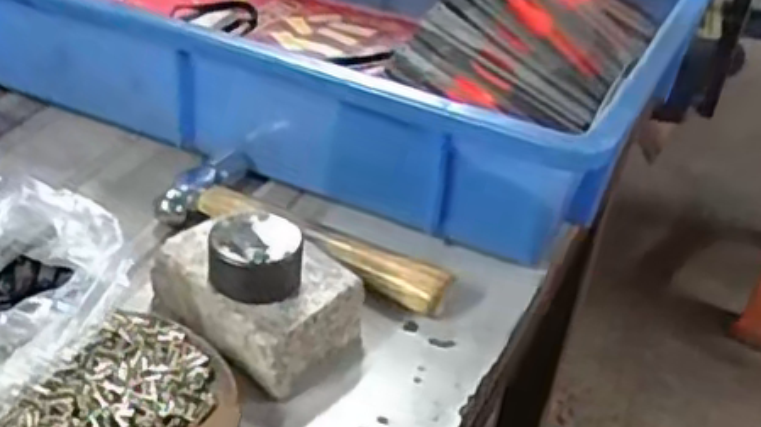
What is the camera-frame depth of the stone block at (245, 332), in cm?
40.6
